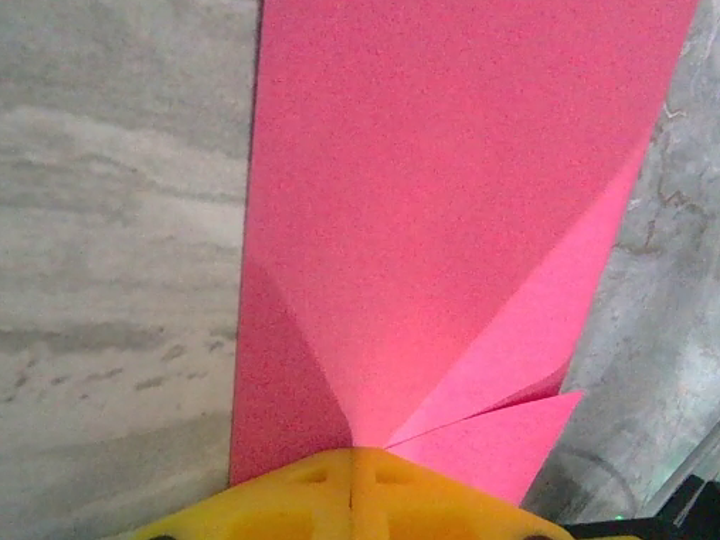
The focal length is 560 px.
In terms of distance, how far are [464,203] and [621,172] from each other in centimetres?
5.7

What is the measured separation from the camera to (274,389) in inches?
2.90

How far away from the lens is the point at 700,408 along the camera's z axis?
34.1 centimetres

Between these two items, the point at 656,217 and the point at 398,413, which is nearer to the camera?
the point at 398,413

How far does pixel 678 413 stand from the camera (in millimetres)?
294

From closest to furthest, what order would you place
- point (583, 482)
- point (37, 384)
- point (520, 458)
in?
point (37, 384), point (520, 458), point (583, 482)

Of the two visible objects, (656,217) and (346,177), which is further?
(656,217)

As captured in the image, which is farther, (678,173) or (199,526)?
(678,173)

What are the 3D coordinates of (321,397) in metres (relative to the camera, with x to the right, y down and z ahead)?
(-0.006, 0.018, 0.080)

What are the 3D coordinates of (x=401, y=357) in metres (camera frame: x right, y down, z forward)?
(0.007, 0.014, 0.091)

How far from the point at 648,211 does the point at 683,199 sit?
0.088 ft

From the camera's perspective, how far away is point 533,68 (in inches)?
3.41

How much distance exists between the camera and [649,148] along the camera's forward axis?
0.134m

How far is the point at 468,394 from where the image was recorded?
0.370ft

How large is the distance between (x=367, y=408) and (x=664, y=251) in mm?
126

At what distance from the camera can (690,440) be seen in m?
0.362

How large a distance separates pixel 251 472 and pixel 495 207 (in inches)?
2.23

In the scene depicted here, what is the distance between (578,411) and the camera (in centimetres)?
17.2

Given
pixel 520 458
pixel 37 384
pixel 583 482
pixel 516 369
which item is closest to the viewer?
pixel 37 384

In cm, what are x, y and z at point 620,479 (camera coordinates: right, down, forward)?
(11.7, 9.5, 25.3)

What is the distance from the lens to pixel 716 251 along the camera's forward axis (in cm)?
21.8

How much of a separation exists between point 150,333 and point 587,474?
19.6cm
